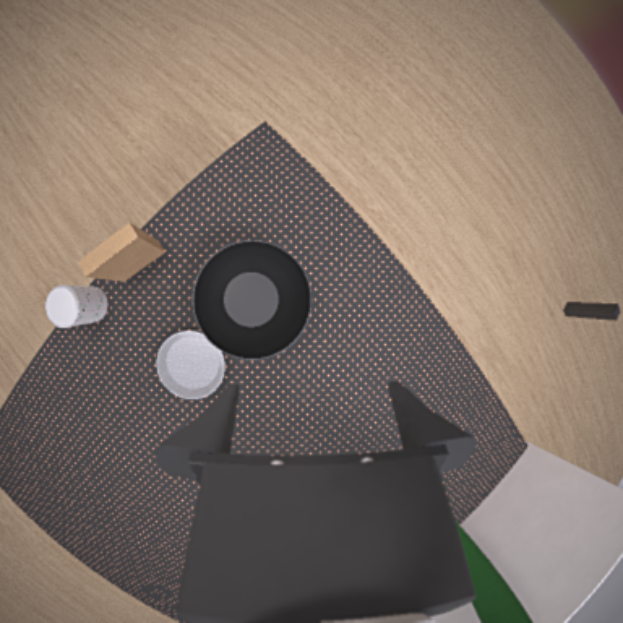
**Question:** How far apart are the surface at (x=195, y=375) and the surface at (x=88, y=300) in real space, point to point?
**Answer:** 231 millimetres

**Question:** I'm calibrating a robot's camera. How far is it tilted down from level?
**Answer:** 78 degrees

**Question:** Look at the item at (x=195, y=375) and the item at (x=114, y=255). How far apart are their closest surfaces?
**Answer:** 133 millimetres

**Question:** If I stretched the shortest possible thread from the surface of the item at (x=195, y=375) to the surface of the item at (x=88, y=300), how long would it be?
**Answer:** 128 millimetres

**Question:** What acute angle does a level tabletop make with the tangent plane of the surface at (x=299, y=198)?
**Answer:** 0 degrees

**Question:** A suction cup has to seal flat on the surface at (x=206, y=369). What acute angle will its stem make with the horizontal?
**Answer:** 89 degrees

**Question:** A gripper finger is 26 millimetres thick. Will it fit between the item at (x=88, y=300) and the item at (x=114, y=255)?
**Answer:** yes

